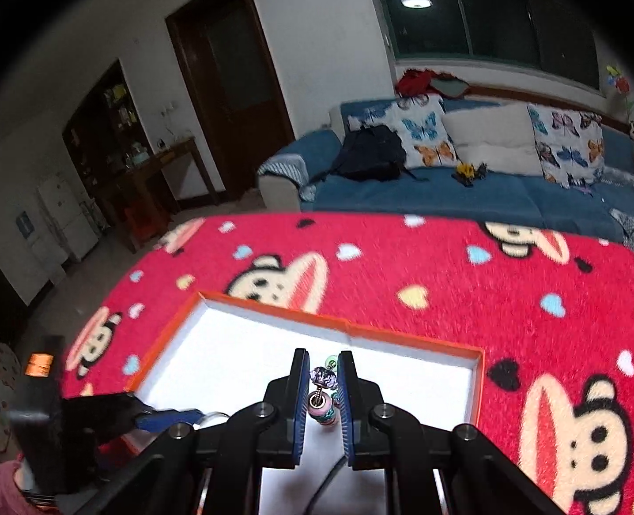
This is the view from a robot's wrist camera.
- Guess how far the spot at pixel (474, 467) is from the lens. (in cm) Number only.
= 4.4
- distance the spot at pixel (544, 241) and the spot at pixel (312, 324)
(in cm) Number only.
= 32.3
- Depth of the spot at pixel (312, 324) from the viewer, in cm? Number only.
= 24.0
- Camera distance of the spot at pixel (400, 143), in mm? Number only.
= 1294
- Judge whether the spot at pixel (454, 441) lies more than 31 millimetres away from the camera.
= yes
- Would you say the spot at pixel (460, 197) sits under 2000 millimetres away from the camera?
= yes
